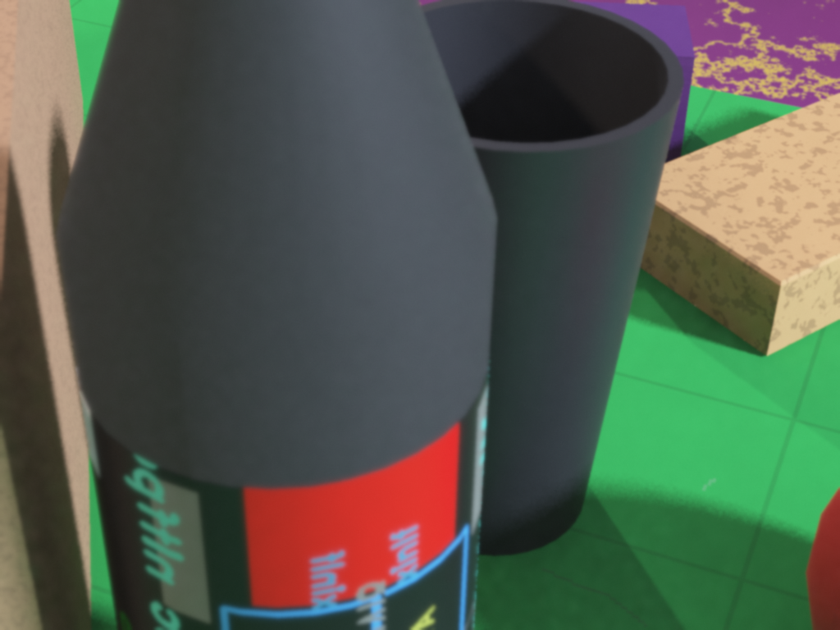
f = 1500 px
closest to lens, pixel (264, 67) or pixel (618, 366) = pixel (264, 67)
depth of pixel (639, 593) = 33.6 cm
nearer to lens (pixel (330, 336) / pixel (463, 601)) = pixel (330, 336)
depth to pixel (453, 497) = 21.5 cm
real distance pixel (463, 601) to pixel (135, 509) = 5.6 cm
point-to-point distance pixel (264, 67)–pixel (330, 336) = 3.4 cm
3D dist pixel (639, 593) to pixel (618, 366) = 8.1 cm
